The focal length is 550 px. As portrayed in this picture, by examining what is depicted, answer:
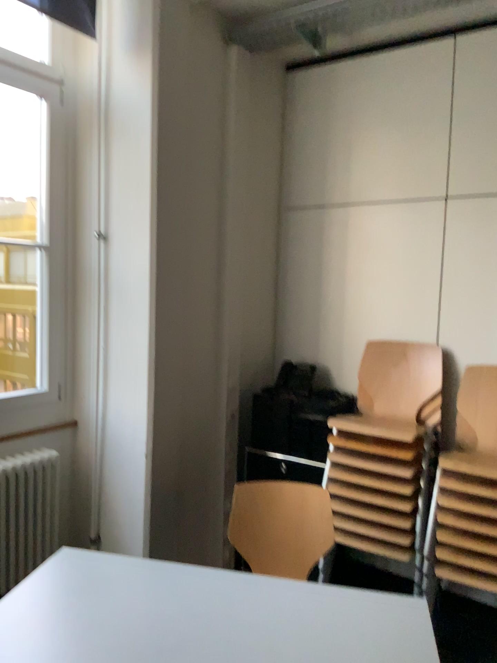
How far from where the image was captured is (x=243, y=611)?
1.58m

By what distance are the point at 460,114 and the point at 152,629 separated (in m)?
2.68

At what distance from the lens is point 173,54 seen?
264 cm

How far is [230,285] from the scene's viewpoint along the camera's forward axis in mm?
3141

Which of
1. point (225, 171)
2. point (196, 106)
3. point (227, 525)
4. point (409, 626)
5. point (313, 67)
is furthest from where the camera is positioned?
point (313, 67)

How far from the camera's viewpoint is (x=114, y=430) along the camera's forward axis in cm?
279

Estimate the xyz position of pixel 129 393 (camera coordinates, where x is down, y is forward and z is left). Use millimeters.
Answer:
(343, 2721, 583)

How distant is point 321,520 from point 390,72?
2373 millimetres

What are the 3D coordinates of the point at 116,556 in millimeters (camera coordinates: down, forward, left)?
(809, 1917, 456)

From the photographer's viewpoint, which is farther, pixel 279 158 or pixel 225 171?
pixel 279 158

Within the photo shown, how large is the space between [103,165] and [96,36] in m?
0.67

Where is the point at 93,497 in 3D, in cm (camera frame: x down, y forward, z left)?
(92, 294, 82)

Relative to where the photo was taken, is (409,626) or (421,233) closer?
(409,626)

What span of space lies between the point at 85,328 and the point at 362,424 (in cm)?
153

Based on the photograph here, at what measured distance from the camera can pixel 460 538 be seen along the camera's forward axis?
2.33 m

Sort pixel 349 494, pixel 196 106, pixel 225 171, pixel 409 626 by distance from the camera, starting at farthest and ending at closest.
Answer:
pixel 225 171 > pixel 196 106 > pixel 349 494 > pixel 409 626

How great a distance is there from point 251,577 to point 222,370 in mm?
1478

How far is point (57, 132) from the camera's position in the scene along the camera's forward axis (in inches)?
109

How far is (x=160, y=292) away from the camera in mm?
2639

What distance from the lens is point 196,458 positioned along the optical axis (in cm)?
299

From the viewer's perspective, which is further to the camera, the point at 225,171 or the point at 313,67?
the point at 313,67

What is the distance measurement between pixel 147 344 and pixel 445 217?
1670mm

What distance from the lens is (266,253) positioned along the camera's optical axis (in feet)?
11.2
